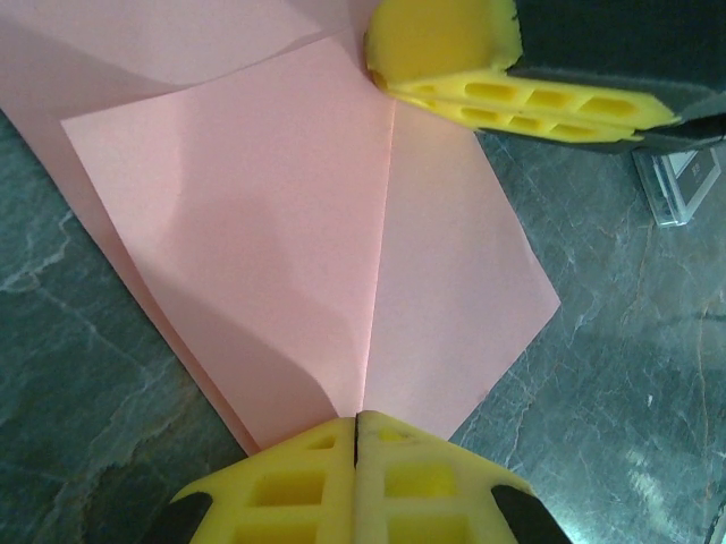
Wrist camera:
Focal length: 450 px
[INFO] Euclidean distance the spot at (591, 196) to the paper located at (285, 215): 125 mm
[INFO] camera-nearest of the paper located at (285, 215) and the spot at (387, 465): The spot at (387, 465)
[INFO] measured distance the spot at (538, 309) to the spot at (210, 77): 111 mm
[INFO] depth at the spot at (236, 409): 83 mm
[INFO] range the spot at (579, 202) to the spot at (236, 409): 135 mm
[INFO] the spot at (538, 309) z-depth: 138 mm
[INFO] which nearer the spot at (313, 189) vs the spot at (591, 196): The spot at (313, 189)
